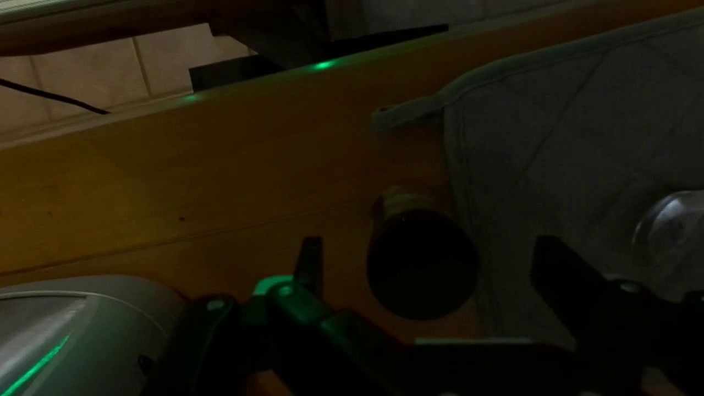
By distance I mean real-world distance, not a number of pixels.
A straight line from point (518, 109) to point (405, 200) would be 0.091 meters long.
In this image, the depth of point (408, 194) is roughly 0.209 meters.
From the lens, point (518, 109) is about 0.227 meters away.
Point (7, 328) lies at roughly 0.199 meters from the camera.
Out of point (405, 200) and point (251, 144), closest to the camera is point (405, 200).
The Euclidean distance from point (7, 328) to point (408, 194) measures 0.210 meters.
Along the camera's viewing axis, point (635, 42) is 0.215 meters out.
